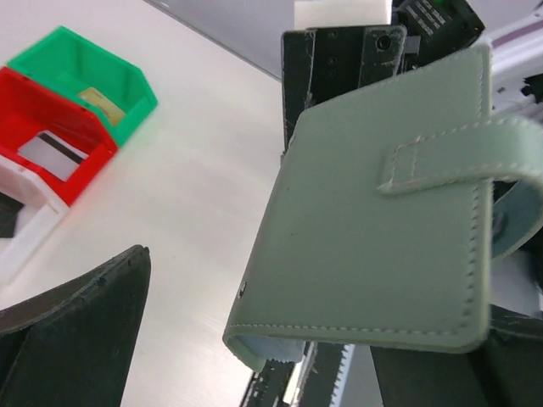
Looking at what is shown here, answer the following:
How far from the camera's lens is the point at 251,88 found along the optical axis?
76.8 cm

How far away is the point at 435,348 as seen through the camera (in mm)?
74

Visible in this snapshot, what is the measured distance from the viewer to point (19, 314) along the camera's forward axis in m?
0.078

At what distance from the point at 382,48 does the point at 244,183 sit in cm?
45.1

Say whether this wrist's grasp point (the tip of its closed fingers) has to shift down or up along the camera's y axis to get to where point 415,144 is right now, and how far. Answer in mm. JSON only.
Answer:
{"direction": "up", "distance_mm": 36}

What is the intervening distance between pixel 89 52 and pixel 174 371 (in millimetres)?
501

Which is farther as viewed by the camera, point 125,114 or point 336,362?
point 125,114

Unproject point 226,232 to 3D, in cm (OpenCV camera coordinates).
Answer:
(-7.1, 4.6, 57.9)

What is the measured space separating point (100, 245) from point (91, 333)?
446mm

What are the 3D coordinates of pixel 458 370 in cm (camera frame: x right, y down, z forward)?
(3.7, 3.3, 7.5)

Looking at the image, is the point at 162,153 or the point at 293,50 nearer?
the point at 293,50

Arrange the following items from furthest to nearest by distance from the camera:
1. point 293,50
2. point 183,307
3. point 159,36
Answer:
point 159,36
point 183,307
point 293,50

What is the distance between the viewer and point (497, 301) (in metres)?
0.729

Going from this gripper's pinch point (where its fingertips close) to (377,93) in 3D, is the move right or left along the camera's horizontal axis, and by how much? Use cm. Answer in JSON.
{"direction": "right", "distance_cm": 4.7}

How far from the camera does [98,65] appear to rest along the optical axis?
58.7 centimetres

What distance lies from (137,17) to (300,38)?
26.65 inches

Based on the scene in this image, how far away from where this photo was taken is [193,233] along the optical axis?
21.95 inches

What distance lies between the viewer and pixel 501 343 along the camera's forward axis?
0.204 ft

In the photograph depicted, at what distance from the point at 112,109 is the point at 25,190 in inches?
8.53

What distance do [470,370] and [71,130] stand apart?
1.937ft

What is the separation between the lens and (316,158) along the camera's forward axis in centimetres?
13.7

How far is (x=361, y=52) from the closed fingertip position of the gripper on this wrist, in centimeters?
14.1

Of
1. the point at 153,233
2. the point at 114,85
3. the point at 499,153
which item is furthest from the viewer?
the point at 114,85

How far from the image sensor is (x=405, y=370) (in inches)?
3.92

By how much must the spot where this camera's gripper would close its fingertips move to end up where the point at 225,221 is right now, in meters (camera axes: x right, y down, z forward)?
(-0.067, 0.010, 0.440)

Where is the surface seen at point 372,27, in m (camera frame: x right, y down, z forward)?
(0.055, -0.098, 0.205)
